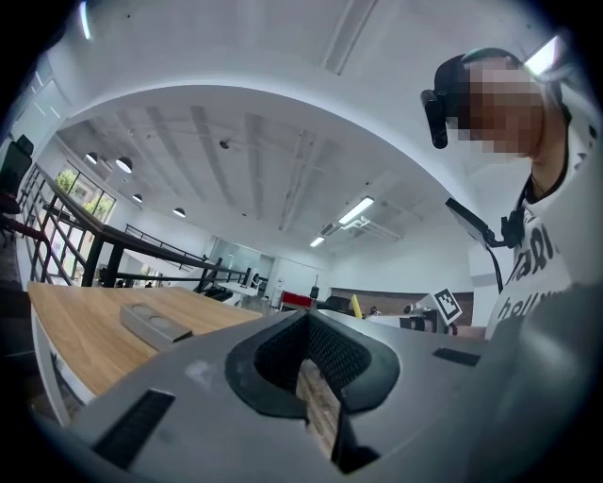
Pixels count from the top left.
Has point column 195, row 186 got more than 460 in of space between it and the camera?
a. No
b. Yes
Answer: a
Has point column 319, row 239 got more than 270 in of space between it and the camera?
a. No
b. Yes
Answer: a
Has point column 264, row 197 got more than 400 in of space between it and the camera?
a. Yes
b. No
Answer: b
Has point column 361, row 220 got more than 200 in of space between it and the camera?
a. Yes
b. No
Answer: b
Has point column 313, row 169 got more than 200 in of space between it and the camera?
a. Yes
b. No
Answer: b
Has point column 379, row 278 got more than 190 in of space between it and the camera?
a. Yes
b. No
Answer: b
